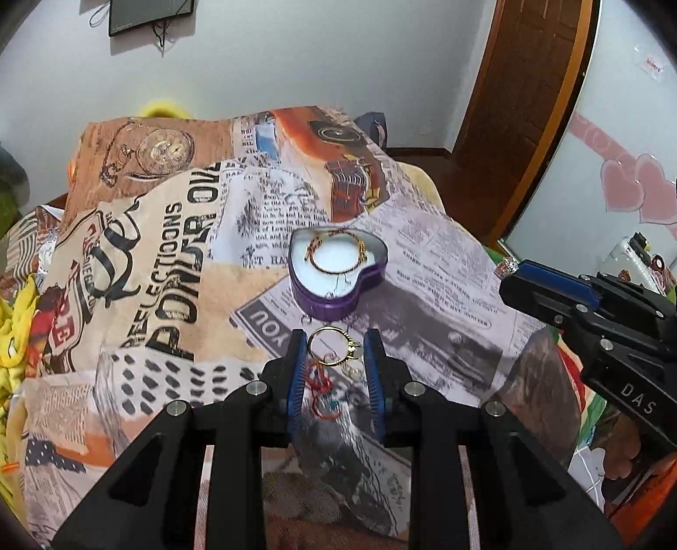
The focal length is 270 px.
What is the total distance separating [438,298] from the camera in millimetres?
261

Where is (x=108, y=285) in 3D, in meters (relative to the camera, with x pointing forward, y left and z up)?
(0.205, 0.243, -0.013)

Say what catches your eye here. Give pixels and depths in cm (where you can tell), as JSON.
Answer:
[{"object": "purple heart-shaped box", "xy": [336, 302], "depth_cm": 22.4}, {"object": "red thread bracelet", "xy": [321, 390]}, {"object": "gold bracelet", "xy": [336, 254]}, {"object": "wooden door", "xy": [528, 103], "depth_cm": 113.7}, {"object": "gold ring", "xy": [334, 347]}, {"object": "printed newspaper-pattern cloth", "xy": [171, 251], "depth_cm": 25.7}]

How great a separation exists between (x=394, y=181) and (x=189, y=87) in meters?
1.156

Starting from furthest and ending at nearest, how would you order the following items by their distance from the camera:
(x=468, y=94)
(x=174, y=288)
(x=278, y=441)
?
1. (x=468, y=94)
2. (x=174, y=288)
3. (x=278, y=441)

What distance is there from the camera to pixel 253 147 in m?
0.570

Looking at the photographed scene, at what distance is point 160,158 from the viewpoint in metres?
0.408

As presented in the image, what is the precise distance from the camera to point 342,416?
0.578 ft

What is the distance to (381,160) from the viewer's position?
0.523 m

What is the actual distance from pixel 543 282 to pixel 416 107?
1.924 m

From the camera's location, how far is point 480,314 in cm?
24.9

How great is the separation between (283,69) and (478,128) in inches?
56.77

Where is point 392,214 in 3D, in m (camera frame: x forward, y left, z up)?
(0.360, -0.075, 0.084)

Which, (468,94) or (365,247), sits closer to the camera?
(365,247)

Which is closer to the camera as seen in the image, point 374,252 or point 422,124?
point 374,252

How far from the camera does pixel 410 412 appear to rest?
72mm

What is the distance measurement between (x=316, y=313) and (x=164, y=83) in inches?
52.16

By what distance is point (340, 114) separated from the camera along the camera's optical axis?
679mm
